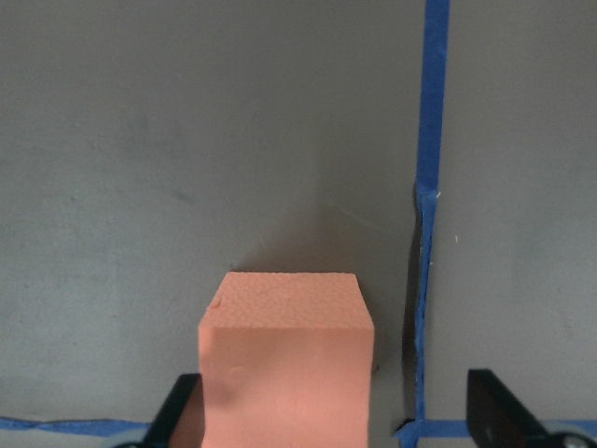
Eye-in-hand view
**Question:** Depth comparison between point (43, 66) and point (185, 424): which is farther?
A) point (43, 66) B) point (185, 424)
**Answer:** A

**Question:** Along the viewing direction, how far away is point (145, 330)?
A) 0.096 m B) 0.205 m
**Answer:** B

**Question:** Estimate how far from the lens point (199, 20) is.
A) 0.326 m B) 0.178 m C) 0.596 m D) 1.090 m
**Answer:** B

